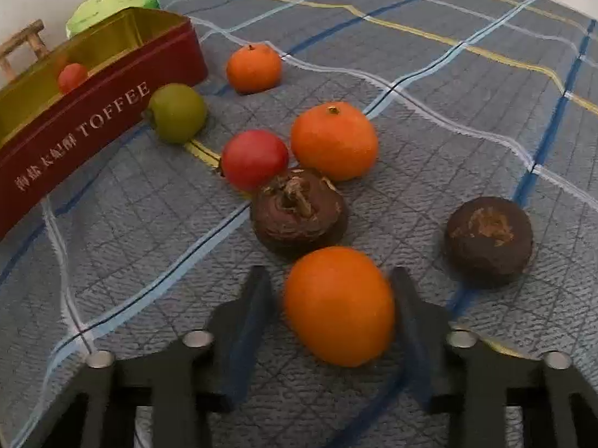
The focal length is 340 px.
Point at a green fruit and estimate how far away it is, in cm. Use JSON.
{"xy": [176, 112], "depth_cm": 17.5}
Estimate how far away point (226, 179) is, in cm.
15.6
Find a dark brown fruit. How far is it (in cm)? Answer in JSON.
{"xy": [488, 235], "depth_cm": 11.5}
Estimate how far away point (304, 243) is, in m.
0.124
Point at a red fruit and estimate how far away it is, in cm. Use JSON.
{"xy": [254, 156], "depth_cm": 14.6}
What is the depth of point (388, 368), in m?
0.105
